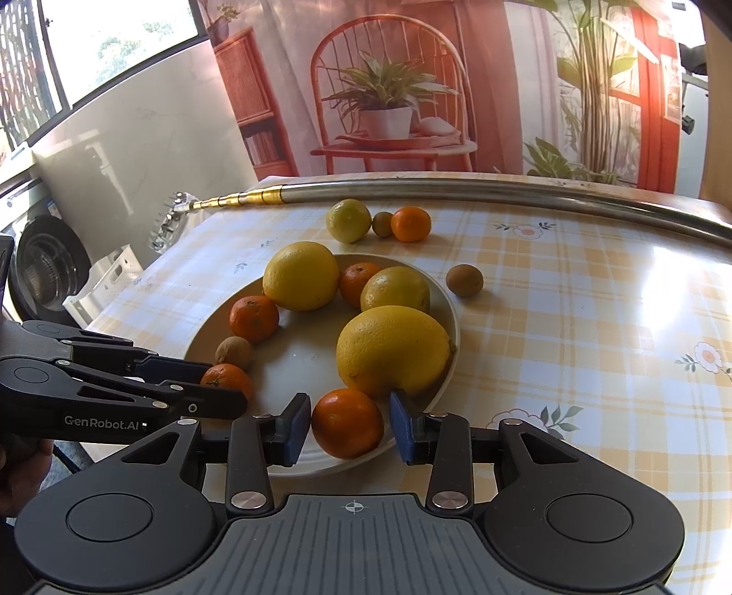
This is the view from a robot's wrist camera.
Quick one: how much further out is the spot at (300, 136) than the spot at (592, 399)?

724 mm.

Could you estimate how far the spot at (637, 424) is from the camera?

142 mm.

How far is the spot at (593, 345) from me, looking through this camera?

193 mm.

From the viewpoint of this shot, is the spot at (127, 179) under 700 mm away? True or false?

False.

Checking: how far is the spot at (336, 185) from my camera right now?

451 mm.

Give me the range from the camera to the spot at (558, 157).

599 mm.

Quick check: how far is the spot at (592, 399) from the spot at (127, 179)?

1570 mm.

